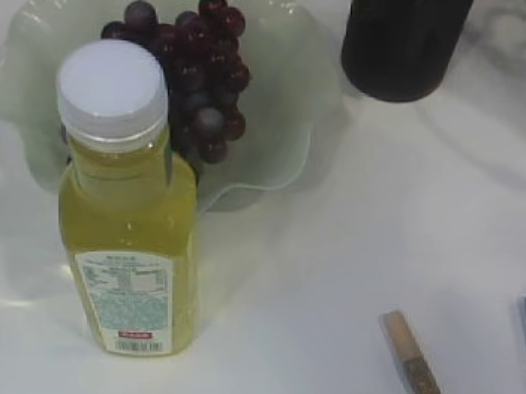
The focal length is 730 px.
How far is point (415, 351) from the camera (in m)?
0.438
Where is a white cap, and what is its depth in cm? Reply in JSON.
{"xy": [113, 92], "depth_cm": 26.7}
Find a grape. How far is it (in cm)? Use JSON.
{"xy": [140, 12], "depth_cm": 42.6}
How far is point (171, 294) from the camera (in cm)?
36.1
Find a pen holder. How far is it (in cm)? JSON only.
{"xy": [405, 24], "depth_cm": 48.5}
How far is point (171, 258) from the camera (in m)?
0.330
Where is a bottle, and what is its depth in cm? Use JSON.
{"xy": [129, 192], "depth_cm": 30.3}
